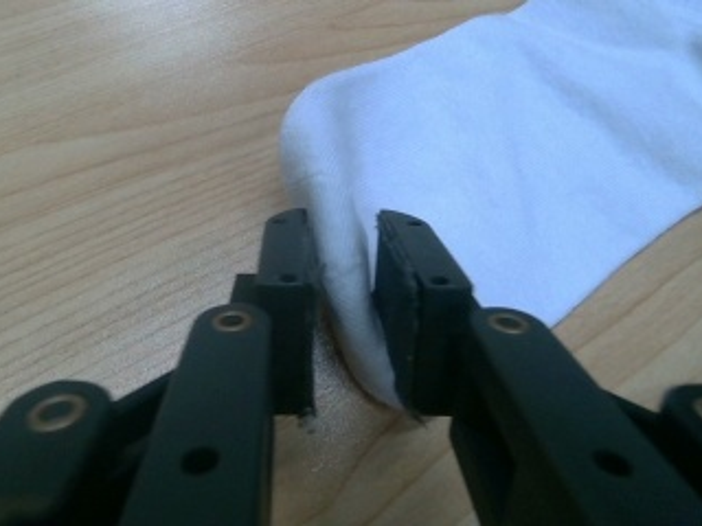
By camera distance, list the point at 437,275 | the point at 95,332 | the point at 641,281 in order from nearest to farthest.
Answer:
the point at 437,275 < the point at 95,332 < the point at 641,281

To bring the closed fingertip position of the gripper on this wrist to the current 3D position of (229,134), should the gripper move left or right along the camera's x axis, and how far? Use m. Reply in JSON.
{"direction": "left", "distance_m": 0.034}

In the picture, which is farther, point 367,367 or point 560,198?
point 560,198

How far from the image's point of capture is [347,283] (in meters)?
0.096

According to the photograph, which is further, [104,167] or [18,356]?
[104,167]

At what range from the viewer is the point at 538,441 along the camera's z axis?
0.180ft

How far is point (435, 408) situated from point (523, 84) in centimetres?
10.0

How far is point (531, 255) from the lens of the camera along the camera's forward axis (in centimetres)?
11.1

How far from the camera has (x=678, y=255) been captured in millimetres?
130

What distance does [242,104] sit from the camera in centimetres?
13.3

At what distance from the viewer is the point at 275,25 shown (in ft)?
0.480

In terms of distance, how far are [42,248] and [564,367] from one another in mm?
113

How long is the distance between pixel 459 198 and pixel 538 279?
26mm

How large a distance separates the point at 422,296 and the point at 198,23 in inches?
4.66

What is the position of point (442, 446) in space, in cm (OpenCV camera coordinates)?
(1.9, 3.9, 10.4)

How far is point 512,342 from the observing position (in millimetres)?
71

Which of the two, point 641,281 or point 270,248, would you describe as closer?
point 270,248

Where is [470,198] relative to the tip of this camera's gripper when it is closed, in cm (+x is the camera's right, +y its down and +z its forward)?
(2.8, -1.7, 0.4)

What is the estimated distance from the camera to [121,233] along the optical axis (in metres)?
0.113

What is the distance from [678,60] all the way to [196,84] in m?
0.146

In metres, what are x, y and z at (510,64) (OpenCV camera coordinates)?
(0.046, -0.057, 0.141)

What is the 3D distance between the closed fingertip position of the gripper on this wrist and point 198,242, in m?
0.039

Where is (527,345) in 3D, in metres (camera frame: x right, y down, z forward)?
(0.025, 0.012, 0.071)

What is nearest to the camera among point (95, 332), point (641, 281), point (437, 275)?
point (437, 275)

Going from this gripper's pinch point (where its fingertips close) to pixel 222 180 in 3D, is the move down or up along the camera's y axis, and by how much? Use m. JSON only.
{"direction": "up", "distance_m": 0.024}

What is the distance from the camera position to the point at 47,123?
123mm

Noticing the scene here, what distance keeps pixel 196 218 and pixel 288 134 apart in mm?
32
